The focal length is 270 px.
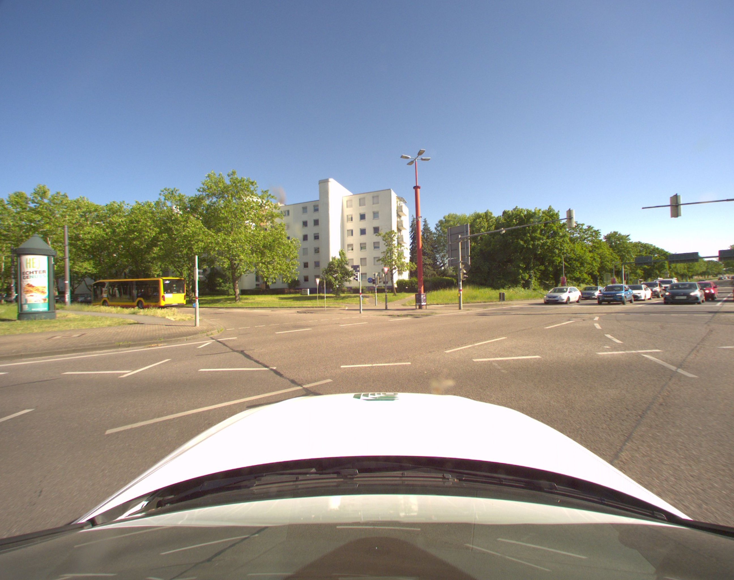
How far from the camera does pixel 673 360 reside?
17.6 ft

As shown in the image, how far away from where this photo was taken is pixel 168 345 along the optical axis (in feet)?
31.1

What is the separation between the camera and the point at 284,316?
61.5ft

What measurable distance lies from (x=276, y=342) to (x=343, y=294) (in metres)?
34.5

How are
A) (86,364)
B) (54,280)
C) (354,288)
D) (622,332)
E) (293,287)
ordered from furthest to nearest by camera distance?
1. (293,287)
2. (354,288)
3. (54,280)
4. (622,332)
5. (86,364)

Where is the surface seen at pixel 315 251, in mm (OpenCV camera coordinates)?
(-11463, -7269, 55127)

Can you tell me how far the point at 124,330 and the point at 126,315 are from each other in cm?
1093

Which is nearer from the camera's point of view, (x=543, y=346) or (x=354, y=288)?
(x=543, y=346)

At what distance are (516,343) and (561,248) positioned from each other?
122 ft

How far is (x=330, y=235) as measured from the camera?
49.0m

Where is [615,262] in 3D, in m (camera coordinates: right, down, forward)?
(49.96, -5.29, 56.44)

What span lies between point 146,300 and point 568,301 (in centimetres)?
3974

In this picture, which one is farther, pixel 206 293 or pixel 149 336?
pixel 206 293

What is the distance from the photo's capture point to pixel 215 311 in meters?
25.2

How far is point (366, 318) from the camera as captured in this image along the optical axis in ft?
53.0

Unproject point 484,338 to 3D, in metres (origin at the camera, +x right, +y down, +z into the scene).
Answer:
(3.51, 1.53, 8.58)

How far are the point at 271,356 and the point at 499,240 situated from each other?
39622mm

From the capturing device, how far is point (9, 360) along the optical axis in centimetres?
764

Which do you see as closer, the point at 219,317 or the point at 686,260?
the point at 219,317

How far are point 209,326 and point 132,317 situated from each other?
8.87 metres

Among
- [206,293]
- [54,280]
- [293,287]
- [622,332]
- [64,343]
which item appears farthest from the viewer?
[206,293]

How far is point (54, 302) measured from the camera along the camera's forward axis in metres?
17.6

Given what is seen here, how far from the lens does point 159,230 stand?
33.5m
